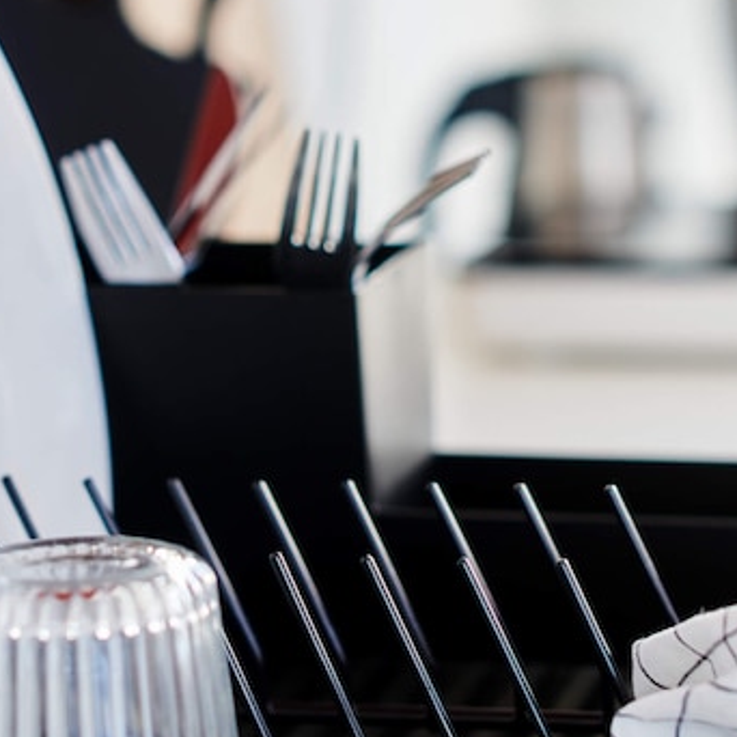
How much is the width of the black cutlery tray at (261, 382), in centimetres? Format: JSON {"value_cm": 10.0}
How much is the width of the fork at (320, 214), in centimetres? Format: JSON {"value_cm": 2.3}
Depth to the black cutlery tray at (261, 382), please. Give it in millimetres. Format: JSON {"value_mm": 994}
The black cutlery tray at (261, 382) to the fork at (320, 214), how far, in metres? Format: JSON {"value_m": 0.060}
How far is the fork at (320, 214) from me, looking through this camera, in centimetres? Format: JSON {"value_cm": 101.5}
